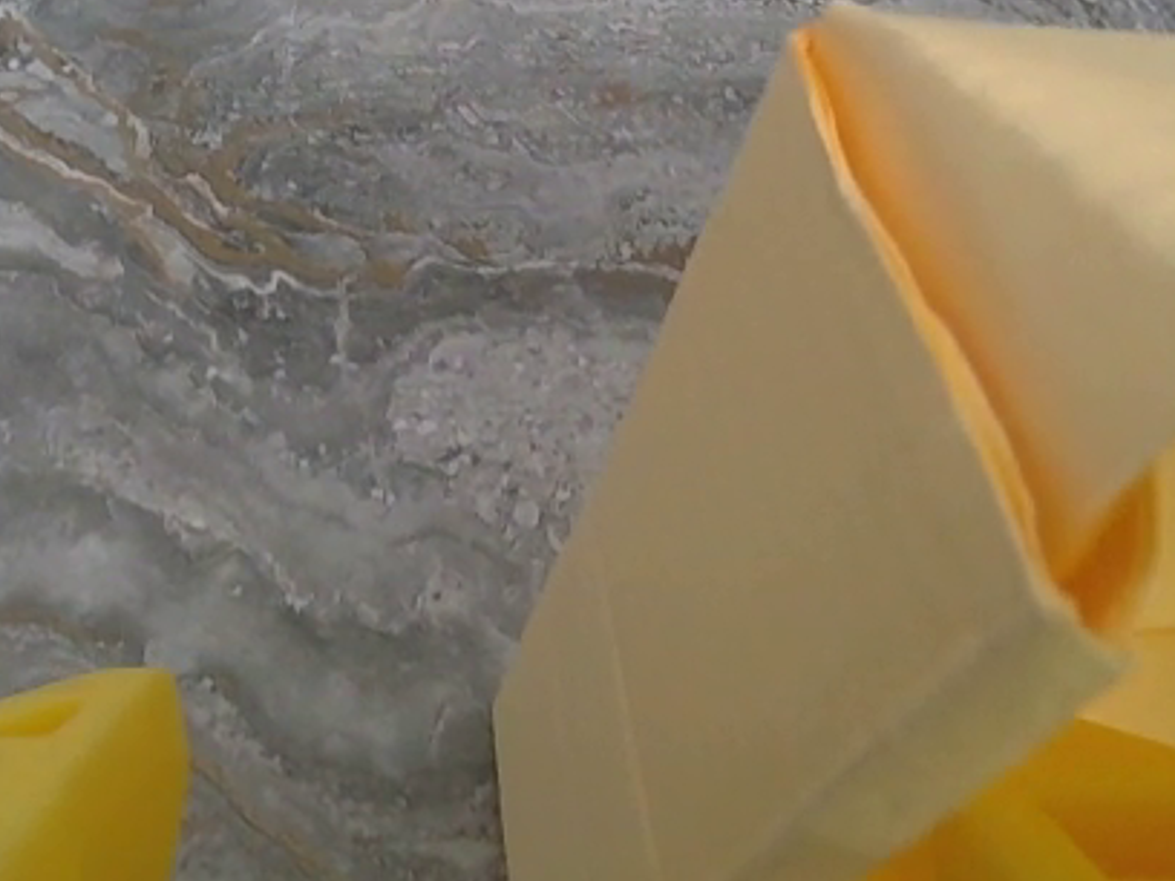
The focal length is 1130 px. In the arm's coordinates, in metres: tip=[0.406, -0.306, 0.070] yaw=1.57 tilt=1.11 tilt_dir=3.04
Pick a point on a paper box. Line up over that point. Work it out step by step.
Paper box: at (790, 565)
Where the gripper would land: (416, 860)
Gap right in the picture ≈ 0.012 m
Gap up in the picture ≈ 0.001 m
Picture right, in the arm's axes = (cos(yaw), sin(yaw)) = (cos(1.57), sin(1.57)) = (0.001, 1.000)
Picture up, in the arm's axes = (-sin(yaw), cos(yaw)) = (-1.000, 0.001)
Move = gap right * picture right + gap up * picture up = 0.012 * (0.001, 1.000) + 0.001 * (-1.000, 0.001) = (-0.001, 0.012) m
New position = tip + move = (0.406, -0.306) + (-0.001, 0.012) = (0.405, -0.294) m
Length of the move = sqrt((-0.001)^2 + 0.012^2) = 0.012 m
Lined up to begin with (within 0.02 m)? 0.012 < 0.02, so yes
